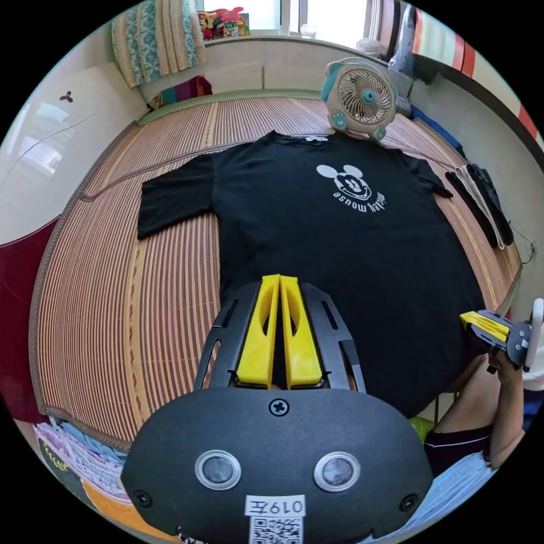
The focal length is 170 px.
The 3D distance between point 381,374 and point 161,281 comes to 46.0 centimeters.
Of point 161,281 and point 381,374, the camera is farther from point 161,281.
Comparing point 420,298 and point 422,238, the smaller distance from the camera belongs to point 420,298.
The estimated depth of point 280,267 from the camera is 29.7 centimeters.
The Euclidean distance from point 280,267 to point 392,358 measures 27.7 centimeters.
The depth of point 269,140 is 47.8 centimeters.
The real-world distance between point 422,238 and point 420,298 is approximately 17.4 centimeters.
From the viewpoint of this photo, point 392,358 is 24.2 centimeters away.
